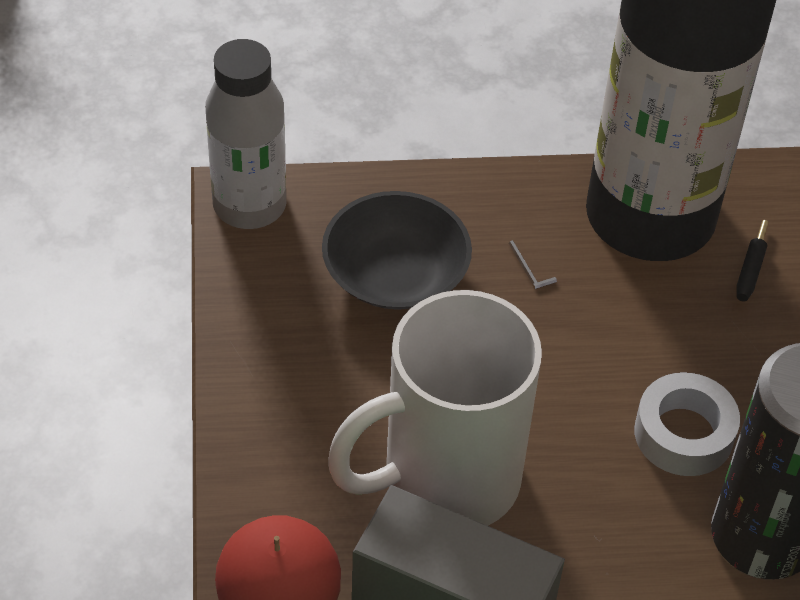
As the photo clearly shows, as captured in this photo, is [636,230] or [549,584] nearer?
[549,584]

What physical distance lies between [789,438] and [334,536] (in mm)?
237

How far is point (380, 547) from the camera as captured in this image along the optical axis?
823mm

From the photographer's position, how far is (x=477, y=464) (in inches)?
33.61

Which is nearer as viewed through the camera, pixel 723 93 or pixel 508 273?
pixel 723 93

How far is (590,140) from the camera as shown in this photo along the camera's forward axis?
211.0 cm

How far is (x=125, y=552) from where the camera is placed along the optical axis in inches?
69.04

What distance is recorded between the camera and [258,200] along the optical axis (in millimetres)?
1001

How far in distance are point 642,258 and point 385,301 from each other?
150mm

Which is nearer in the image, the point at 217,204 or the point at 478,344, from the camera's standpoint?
the point at 478,344

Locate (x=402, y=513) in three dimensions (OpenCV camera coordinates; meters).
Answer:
(0.001, 0.099, 0.835)

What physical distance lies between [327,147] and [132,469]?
0.483 meters

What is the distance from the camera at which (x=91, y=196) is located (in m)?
2.032

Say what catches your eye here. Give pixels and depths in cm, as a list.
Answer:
- plug (752, 264): 100.2 cm

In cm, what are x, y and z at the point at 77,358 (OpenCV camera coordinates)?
(-34.0, 6.2, 189.4)

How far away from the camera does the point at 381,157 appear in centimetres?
208.3

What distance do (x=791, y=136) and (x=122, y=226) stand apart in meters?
0.790

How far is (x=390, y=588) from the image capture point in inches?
32.77
